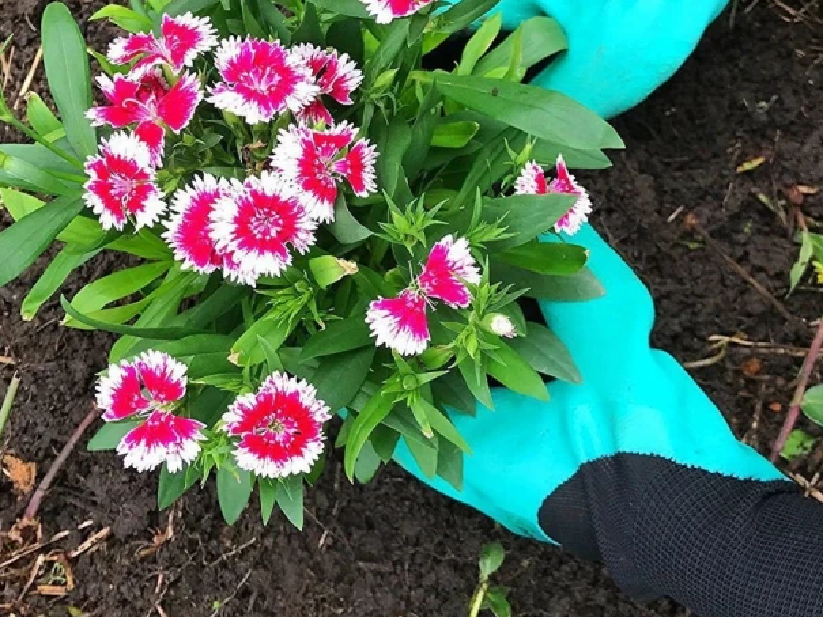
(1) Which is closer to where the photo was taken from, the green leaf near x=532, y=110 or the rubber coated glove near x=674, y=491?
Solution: the green leaf
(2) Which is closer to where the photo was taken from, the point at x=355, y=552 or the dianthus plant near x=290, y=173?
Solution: the dianthus plant near x=290, y=173
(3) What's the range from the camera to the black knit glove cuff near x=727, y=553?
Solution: approximately 66.8cm
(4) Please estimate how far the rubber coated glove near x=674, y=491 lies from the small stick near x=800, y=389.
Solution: approximately 8.6cm
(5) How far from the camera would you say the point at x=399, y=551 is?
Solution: approximately 72.4cm
